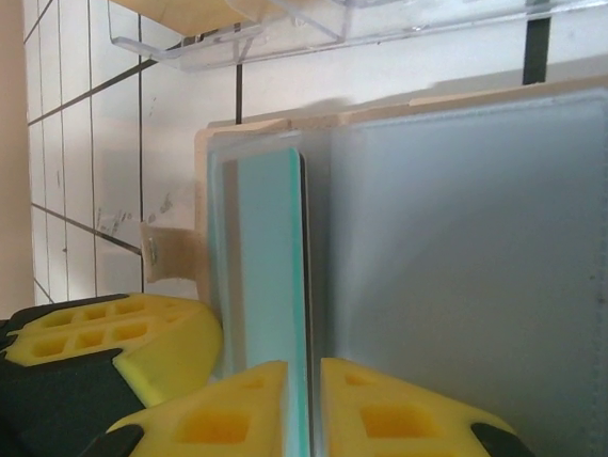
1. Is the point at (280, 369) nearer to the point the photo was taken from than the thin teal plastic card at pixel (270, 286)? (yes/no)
Yes.
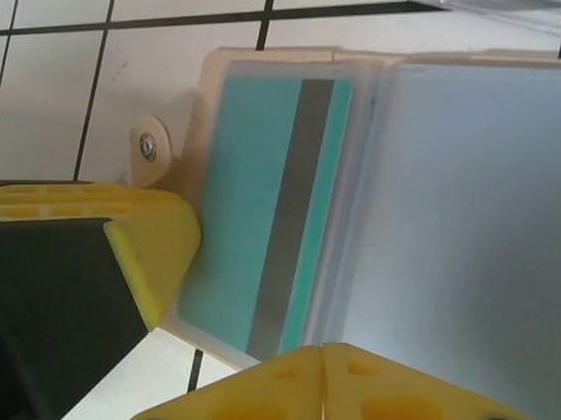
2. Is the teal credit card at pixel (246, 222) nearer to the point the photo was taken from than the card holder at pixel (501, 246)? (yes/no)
No.
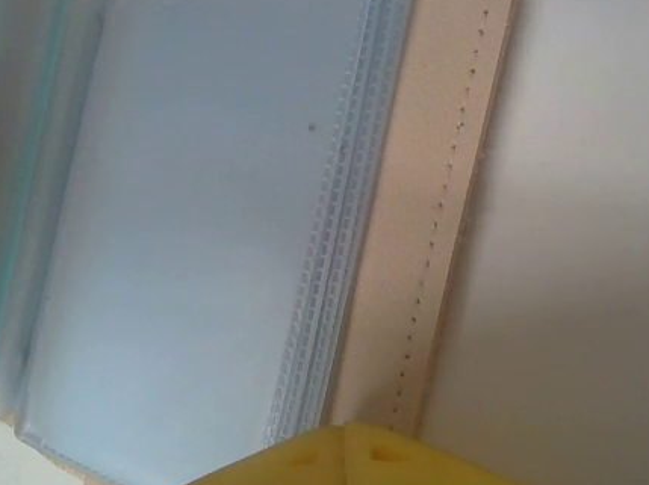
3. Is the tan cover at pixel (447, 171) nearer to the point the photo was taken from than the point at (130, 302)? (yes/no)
Yes.
